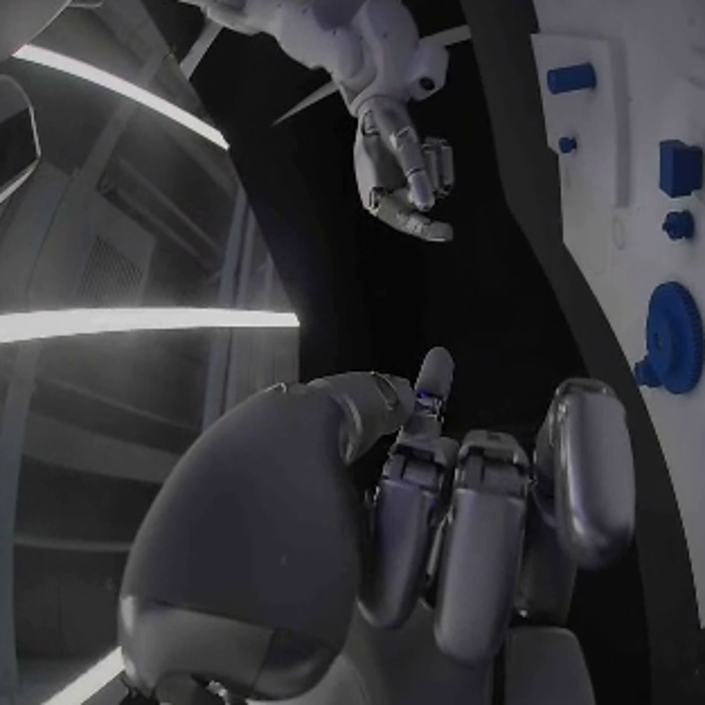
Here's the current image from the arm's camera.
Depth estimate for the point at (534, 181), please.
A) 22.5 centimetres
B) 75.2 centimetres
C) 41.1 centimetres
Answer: C) 41.1 centimetres
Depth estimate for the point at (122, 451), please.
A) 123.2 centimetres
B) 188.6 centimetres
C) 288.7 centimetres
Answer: B) 188.6 centimetres
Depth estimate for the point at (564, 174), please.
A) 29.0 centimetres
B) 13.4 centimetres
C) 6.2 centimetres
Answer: A) 29.0 centimetres
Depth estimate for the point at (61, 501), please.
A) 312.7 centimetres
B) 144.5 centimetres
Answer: B) 144.5 centimetres
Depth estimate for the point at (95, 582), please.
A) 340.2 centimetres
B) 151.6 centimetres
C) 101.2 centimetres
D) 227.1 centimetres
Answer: B) 151.6 centimetres
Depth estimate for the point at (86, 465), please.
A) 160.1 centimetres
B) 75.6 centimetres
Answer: A) 160.1 centimetres
